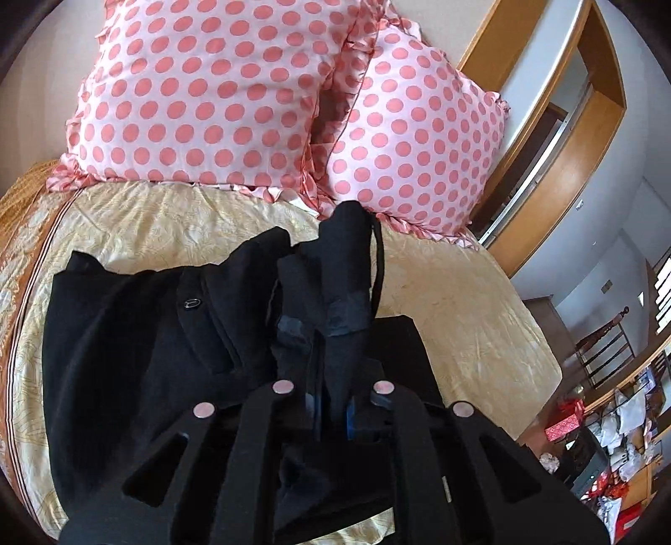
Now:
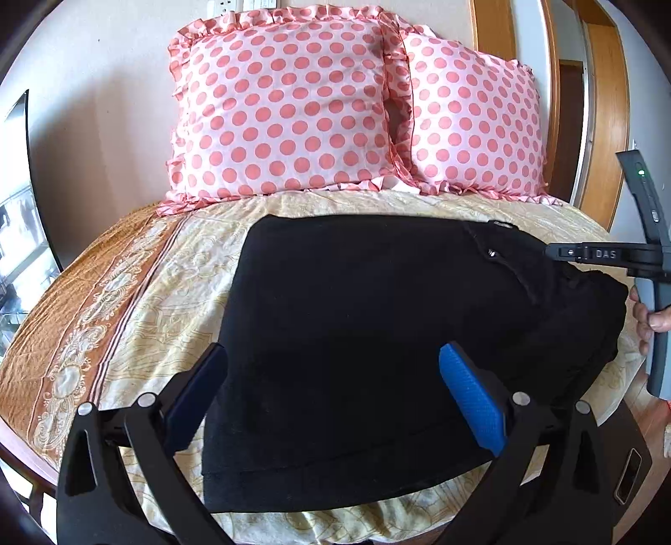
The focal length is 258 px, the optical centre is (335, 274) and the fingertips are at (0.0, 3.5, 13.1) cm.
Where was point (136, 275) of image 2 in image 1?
[15, 296]
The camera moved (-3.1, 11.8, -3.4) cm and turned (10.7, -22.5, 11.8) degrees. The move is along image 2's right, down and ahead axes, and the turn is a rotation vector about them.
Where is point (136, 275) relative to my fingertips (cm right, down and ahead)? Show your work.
Match in image 1: (15, 296)
Lens distortion: too large to triangulate
Estimated depth ≈ 24.2 cm
Right of the camera ≈ -23.9 cm
Down from the camera ≈ 0.2 cm
Offset = (right, down, depth) − fingertips = (-23.9, 0.2, 24.2) − (0.0, 3.5, 13.1) = (-23.9, -3.3, 11.1) cm
Would closing now pinch that exact spot? no
